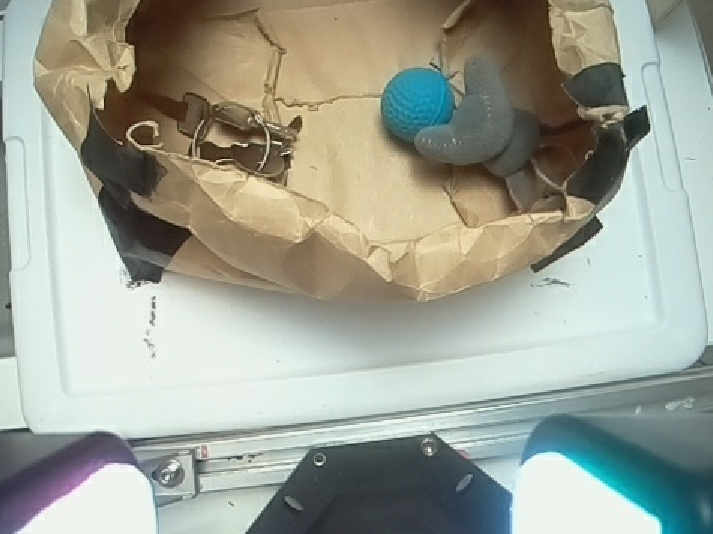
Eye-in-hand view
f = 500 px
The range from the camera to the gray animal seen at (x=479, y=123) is 25.7 cm.
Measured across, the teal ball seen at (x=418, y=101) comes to 4.2 cm.
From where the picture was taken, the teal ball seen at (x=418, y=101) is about 26.9 cm away.
